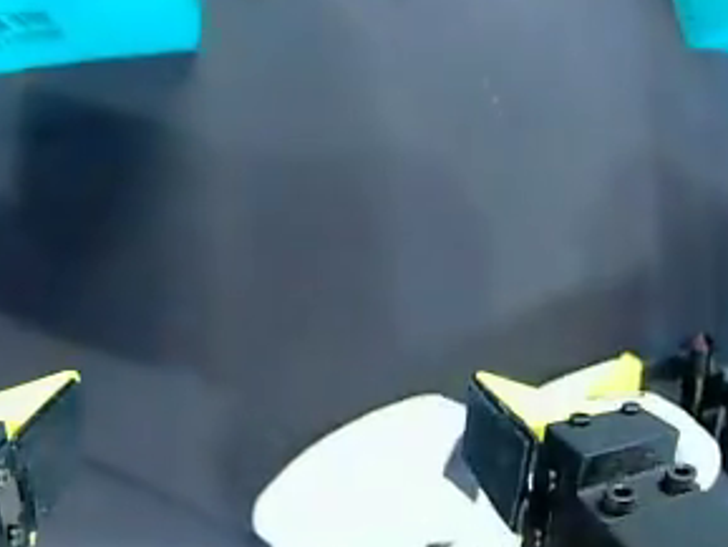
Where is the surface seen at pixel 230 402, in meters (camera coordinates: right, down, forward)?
(-0.084, 0.085, 0.333)

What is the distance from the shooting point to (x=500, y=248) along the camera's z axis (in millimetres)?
359

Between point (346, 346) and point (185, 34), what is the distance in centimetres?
22.1

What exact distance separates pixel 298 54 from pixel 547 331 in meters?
0.26

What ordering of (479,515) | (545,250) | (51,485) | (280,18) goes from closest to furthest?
(51,485) < (479,515) < (280,18) < (545,250)

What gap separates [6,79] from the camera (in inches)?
11.21

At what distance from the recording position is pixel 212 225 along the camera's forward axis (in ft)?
1.06

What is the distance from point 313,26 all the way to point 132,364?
253 millimetres

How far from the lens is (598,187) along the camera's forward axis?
37.1 centimetres

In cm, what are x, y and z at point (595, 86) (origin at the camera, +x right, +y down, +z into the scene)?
(18.3, -13.3, 36.6)

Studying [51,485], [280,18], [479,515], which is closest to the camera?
[51,485]

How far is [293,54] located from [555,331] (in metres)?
0.27

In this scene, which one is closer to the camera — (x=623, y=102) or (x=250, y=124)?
(x=250, y=124)

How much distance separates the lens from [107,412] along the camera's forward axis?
31.8cm

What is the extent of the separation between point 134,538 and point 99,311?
0.564ft

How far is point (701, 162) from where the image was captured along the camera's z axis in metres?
0.39

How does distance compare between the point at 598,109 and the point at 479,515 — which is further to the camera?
the point at 598,109

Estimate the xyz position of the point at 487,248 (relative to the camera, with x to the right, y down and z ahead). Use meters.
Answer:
(0.084, -0.015, 0.357)

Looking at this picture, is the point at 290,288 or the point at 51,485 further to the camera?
the point at 290,288

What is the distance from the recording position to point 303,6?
12.61 inches

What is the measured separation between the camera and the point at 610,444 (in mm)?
74

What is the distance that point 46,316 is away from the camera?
306 mm

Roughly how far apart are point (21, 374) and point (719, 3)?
1.970ft
